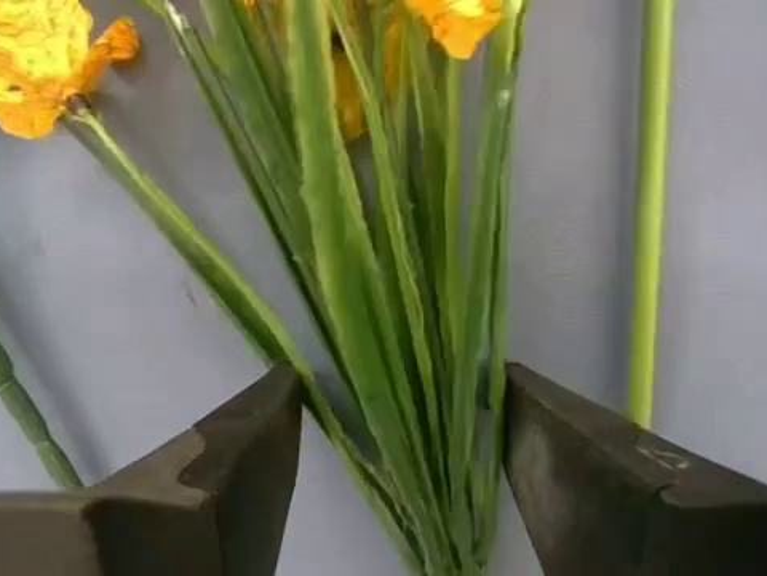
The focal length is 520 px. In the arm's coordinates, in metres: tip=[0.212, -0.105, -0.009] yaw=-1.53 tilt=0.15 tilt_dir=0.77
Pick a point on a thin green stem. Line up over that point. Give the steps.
Thin green stem: at (657, 42)
Where the gripper would land: (399, 383)
Error right in the picture ≈ 0.042 m
Error up in the picture ≈ 0.064 m
Picture right, in the arm's axes = (cos(yaw), sin(yaw)) = (cos(-1.53), sin(-1.53)) = (0.041, -0.999)
Picture up, in the arm's axes = (-sin(yaw), cos(yaw)) = (0.999, 0.041)
Move = error right × picture right + error up × picture up = 0.042 × (0.041, -0.999) + 0.064 × (0.999, 0.041) = (0.066, -0.039) m
New position = tip + move = (0.212, -0.105) + (0.066, -0.039) = (0.278, -0.144) m
Distance to move = √(0.066² + (-0.039)²) = 0.077 m
Already lined up (within 0.02 m)? 0.077 ≥ 0.02, so no
